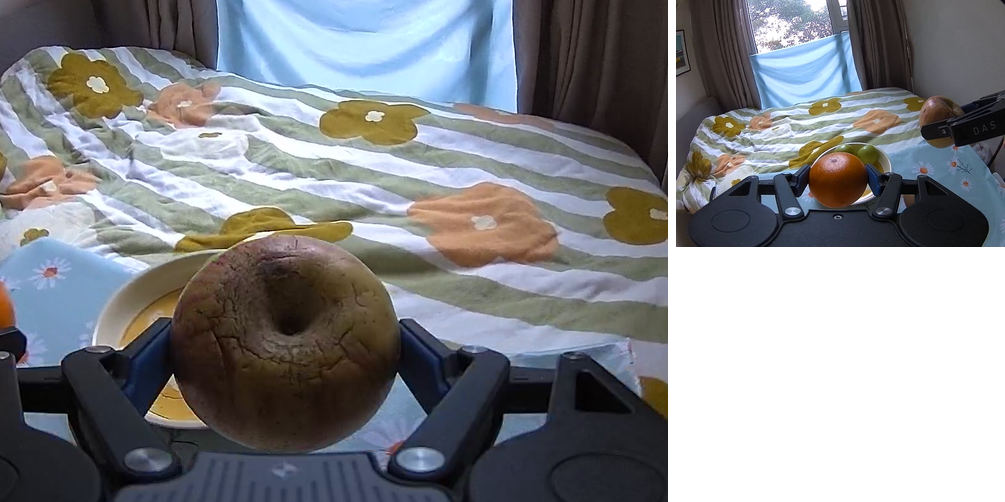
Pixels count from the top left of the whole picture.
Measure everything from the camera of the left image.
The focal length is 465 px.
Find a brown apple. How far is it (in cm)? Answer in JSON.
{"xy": [285, 342], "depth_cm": 11.1}
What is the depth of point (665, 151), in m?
0.996
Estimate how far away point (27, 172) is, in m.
1.060
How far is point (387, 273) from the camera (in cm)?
71.5
